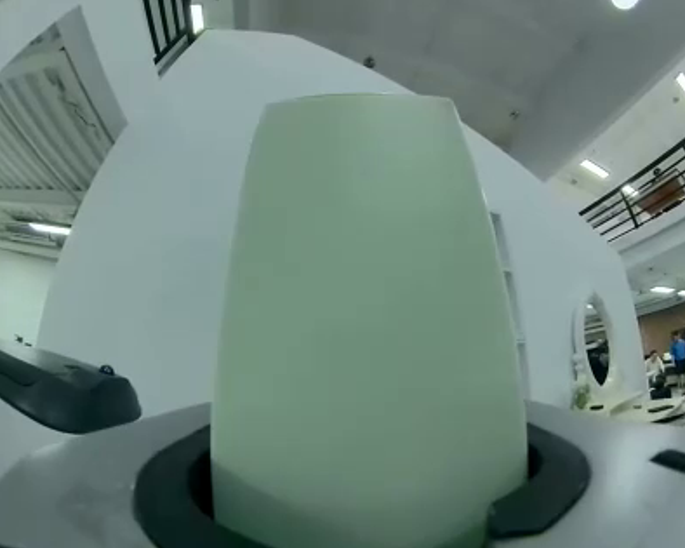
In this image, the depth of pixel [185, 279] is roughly 0.982 m.
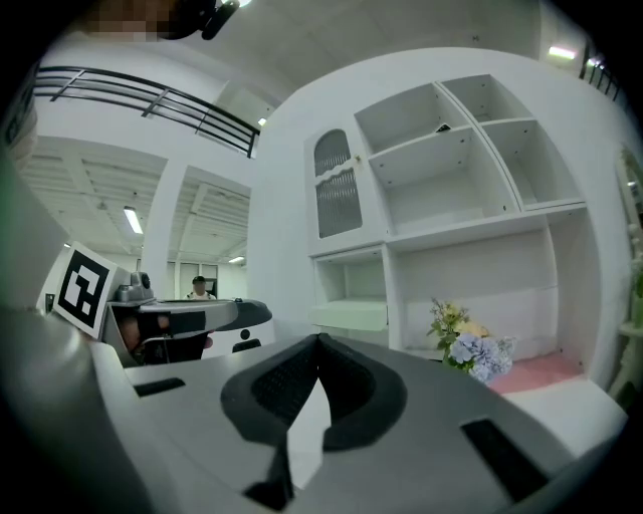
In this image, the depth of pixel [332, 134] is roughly 0.579 m.
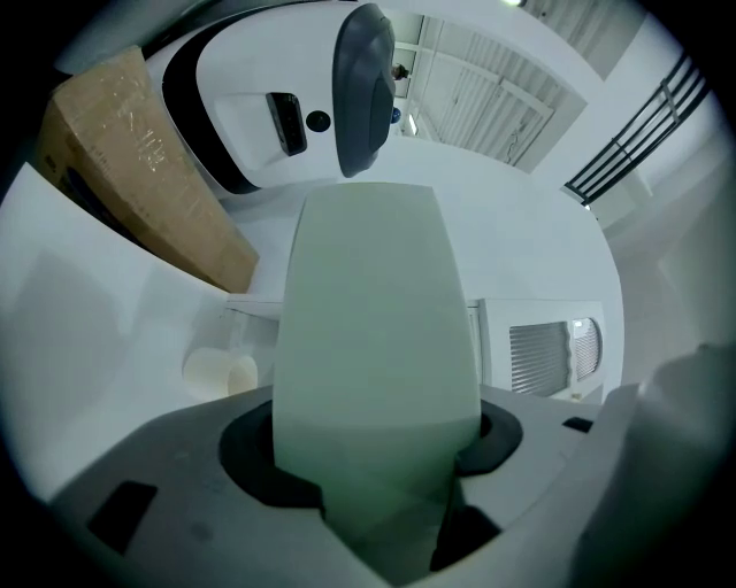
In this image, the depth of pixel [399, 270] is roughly 0.091 m.
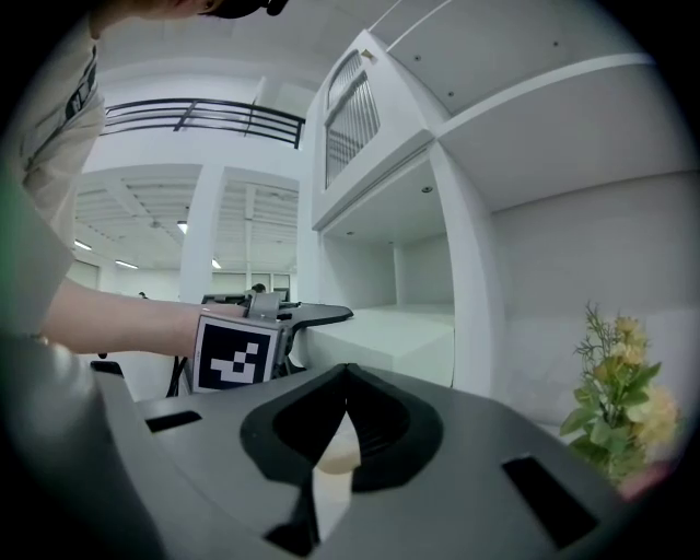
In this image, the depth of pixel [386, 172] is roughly 0.182 m.
